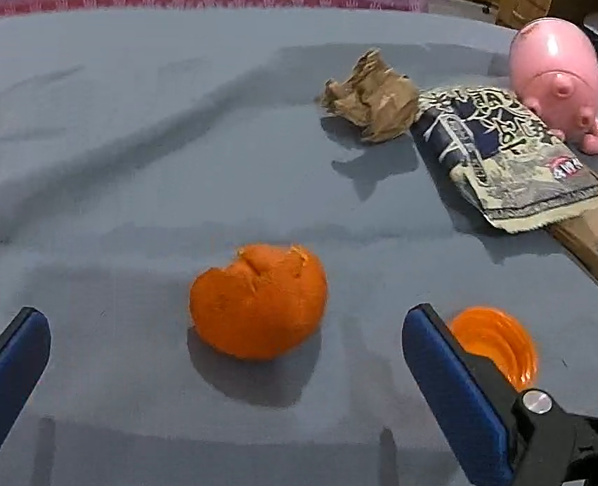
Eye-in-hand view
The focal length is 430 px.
depth at the surface at 450,455 (centimetres): 13
the printed wrapper located at 505,158 range from camera (centimetres): 21
line length the printed wrapper located at 505,158 to the surface at 195,483 (centimetres): 21
